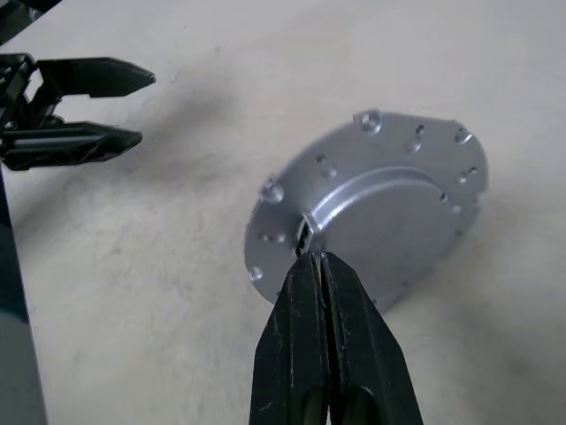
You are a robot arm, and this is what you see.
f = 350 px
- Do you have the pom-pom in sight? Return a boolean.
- false
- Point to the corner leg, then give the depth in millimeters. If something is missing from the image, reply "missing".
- missing
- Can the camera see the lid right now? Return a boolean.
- true
